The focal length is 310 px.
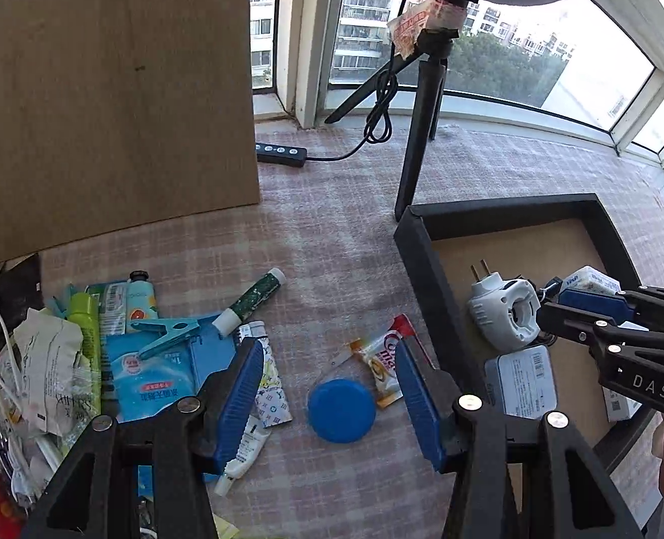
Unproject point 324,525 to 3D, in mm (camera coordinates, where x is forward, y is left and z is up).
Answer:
(170, 5, -188)

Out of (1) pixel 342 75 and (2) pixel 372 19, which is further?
(1) pixel 342 75

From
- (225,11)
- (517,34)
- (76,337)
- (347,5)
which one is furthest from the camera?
(517,34)

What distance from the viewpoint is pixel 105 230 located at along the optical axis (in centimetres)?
23.8

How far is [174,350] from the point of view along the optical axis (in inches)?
8.05

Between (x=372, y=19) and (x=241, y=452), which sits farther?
(x=372, y=19)

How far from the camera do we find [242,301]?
0.730 feet

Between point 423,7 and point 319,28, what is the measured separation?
0.100m

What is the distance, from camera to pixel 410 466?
0.649 feet

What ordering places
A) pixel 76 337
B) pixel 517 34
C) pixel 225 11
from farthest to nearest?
pixel 517 34, pixel 76 337, pixel 225 11

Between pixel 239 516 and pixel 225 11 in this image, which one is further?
pixel 239 516

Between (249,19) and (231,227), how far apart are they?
6.93 inches

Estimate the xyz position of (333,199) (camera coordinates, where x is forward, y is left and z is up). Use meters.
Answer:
(0.295, -0.002, 0.068)

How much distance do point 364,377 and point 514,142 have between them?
16.83 inches

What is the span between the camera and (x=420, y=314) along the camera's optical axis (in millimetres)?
255

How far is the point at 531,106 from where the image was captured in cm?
43.7

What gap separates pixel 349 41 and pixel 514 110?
0.331 metres

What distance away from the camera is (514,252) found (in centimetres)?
29.6

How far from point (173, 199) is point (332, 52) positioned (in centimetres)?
22.5

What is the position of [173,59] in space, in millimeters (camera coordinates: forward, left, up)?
(150, 105, 138)

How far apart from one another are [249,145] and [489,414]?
0.236 metres

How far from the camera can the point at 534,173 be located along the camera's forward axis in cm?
37.6

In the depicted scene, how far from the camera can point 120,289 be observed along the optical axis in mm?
221
